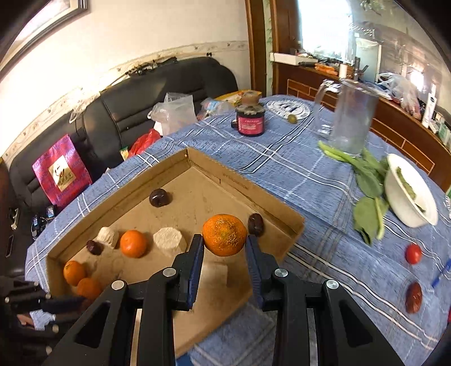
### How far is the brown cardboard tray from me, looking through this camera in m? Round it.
0.25

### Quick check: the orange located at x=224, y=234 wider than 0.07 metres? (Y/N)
N

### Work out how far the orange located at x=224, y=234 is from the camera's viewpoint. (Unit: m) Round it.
0.11

